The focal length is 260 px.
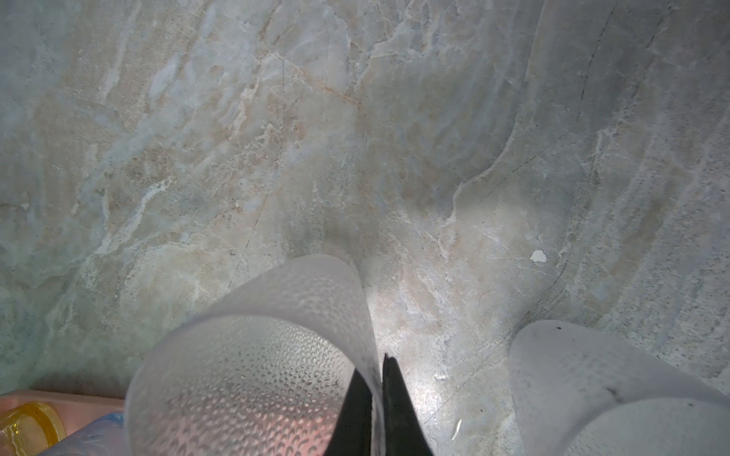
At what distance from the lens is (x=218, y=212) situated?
18.7cm

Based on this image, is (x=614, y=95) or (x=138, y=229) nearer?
(x=614, y=95)

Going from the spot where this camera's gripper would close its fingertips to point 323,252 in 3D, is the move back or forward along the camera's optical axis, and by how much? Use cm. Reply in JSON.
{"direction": "forward", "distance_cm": 8.1}

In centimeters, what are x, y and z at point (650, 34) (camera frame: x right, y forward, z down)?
(15.3, 14.0, -9.8)

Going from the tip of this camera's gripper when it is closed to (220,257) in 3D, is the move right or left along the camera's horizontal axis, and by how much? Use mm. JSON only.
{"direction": "left", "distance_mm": 112}

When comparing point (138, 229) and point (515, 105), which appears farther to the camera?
point (138, 229)

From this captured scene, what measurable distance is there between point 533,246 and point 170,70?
27.3cm

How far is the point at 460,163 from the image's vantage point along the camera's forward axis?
0.522 ft

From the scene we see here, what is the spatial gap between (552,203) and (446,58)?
0.104 metres

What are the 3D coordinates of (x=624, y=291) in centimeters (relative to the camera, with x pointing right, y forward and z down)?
(14.7, 14.9, 3.6)

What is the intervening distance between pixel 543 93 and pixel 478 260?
3.90 inches

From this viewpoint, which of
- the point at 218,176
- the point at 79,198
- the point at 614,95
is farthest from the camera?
the point at 79,198

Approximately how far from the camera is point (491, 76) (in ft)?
0.503

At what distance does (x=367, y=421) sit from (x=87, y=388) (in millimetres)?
293

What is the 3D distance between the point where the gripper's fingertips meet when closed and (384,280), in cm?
7.8

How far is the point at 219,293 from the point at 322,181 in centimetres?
11.1

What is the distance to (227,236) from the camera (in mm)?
187

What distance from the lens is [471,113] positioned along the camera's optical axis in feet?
0.513

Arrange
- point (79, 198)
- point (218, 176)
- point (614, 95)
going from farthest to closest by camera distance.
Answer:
point (79, 198), point (218, 176), point (614, 95)

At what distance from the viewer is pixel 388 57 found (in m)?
0.162

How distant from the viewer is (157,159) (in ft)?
0.632

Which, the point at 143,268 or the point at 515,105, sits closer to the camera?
the point at 515,105

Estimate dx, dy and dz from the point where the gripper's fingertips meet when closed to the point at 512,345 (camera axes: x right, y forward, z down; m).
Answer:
(0.086, 0.063, 0.019)

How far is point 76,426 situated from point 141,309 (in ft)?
0.380

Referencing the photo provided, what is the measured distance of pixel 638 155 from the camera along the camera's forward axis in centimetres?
14.4

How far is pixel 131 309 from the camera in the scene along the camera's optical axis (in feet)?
0.670

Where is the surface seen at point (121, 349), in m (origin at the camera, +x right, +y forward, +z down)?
(-0.203, 0.208, 0.094)
